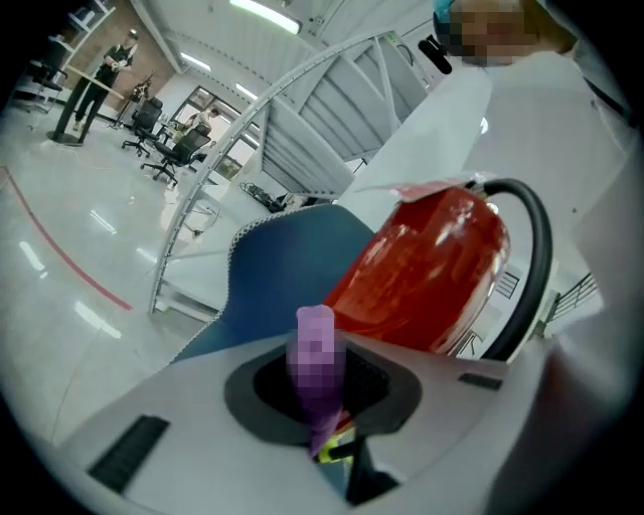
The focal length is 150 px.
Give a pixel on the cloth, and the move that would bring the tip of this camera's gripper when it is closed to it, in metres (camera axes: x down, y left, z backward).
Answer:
[317,347], offset (0.002, 0.010, 0.025)

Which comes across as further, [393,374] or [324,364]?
[324,364]

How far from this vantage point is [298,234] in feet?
0.94

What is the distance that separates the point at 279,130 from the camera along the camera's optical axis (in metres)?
0.59

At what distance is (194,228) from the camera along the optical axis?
4.264ft

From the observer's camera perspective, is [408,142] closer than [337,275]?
No

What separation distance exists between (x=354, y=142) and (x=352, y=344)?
1260 millimetres

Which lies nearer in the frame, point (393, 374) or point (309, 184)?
point (393, 374)

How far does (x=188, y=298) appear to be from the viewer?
1.819ft

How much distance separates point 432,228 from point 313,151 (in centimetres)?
68.9

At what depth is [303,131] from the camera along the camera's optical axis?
1.552 feet

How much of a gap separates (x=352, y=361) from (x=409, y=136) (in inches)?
26.78

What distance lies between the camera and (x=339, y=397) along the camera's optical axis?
7.2 cm

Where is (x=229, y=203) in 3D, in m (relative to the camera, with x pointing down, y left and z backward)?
(-0.217, 0.363, -0.539)

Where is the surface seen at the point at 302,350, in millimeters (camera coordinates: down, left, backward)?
(56, 11, -83)

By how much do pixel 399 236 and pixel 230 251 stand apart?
0.26 meters

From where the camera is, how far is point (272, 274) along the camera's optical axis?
0.27 m

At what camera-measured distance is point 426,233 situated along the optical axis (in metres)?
0.10
